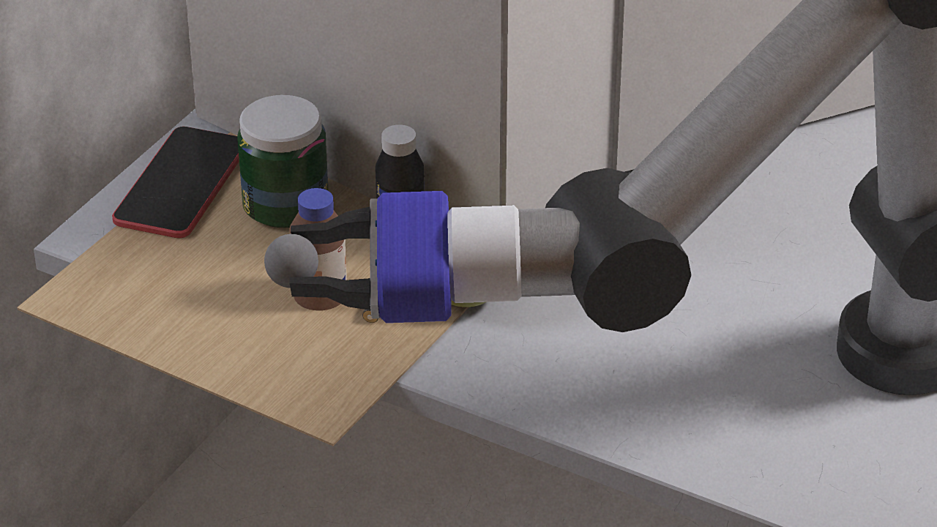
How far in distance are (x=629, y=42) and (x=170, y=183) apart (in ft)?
1.458

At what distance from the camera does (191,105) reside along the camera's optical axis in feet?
9.645

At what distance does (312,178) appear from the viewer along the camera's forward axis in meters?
2.136

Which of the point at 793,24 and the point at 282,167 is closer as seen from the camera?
the point at 793,24

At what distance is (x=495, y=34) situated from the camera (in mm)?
1986

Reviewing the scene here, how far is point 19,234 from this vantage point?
2.693 m

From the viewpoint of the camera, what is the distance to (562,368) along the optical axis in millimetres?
2014

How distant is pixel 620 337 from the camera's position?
2.045 metres

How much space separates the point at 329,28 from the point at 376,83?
2.57 inches

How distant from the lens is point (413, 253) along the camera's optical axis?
67.72 inches

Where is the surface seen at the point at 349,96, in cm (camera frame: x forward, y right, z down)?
(214.5, -10.7, -15.0)

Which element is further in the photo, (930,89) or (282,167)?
(282,167)

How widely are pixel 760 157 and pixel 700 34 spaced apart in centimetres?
44.7

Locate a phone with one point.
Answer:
(178, 183)

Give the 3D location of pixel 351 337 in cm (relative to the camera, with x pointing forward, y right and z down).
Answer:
(204.3, -10.1, 6.3)

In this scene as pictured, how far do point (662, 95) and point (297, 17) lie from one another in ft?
1.129

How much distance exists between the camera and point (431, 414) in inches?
78.67

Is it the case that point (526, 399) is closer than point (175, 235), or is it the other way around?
point (526, 399)
